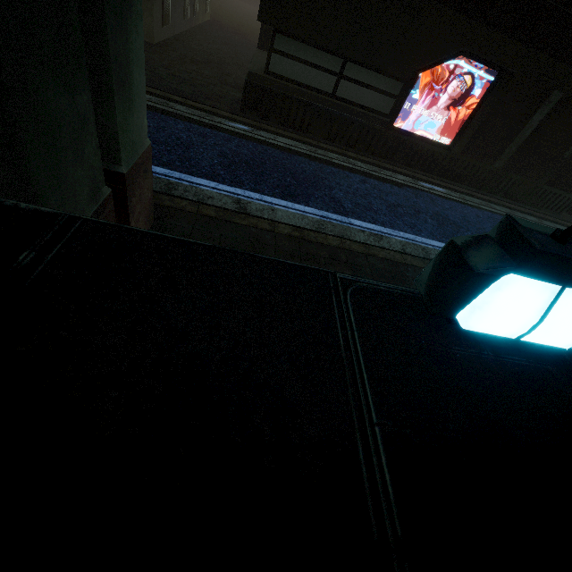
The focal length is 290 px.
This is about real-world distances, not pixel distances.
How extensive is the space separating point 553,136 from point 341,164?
6774 mm

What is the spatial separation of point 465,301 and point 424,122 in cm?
946

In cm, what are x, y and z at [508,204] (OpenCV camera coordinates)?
(769, -283, 991)

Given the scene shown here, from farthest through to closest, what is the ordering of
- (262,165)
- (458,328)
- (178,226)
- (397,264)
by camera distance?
(262,165) > (397,264) > (178,226) > (458,328)

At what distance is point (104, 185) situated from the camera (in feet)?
7.95

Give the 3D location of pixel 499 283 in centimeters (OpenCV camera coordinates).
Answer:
(72, -1, 97)

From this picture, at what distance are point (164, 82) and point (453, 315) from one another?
9766 mm

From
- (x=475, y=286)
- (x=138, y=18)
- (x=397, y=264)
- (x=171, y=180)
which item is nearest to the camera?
(x=475, y=286)

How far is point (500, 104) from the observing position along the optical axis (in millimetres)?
8039

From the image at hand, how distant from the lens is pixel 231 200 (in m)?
5.00

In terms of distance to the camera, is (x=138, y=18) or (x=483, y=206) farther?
(x=483, y=206)

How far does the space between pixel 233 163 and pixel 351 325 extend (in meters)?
5.83

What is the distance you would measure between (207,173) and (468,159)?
846cm

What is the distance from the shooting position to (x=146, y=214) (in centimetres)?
362

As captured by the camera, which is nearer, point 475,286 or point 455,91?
point 475,286

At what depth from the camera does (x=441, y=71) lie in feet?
24.7

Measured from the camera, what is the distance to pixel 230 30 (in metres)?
17.8

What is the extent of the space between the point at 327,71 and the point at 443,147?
13.7 ft

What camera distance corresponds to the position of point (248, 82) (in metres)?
7.60

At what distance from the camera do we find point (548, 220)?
1020 cm

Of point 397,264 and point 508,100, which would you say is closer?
point 397,264

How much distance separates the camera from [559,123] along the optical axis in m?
8.43

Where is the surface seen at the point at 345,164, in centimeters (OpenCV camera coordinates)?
(164, -333, 788)
